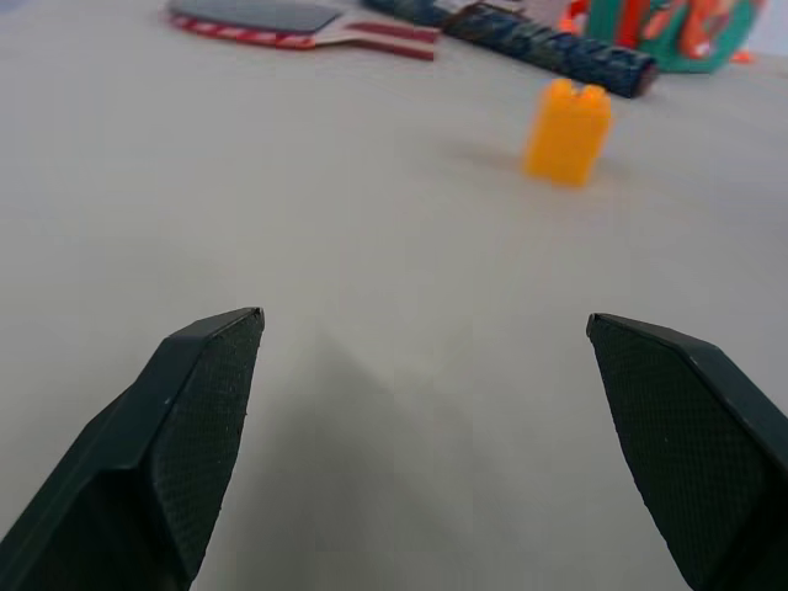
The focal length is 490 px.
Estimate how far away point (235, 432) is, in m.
0.085
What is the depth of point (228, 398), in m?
0.079
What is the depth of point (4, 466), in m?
0.089
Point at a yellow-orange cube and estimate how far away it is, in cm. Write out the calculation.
Location: (568, 132)
Edges: (554, 182), (582, 87)
Apparent size = √((582 - 554)² + (182 - 87)²) = 99 px
Physical size ≈ 4.6 cm
Depth = focal length · physical size / apparent size = 490 · 4.6 / 99 = 22.8 cm
